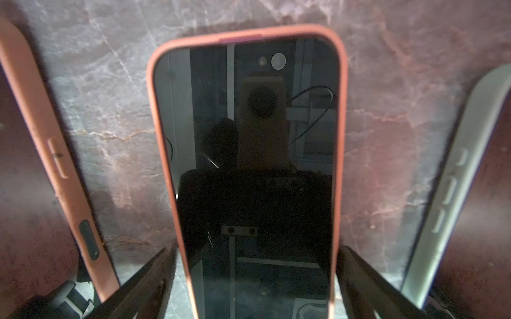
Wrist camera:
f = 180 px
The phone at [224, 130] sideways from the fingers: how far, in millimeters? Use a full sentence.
The TCP must translate sideways to align with the phone at [224, 130], by 12 millimetres to the left.

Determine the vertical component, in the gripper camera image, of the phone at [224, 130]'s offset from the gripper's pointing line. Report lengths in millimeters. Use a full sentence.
According to the wrist camera, the phone at [224, 130] sits relative to the claw's center line at 64 millimetres up.

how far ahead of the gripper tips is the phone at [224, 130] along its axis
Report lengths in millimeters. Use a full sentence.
Along the gripper's pointing direction, the phone at [224, 130] lies ahead of the fingertips by 7 millimetres.

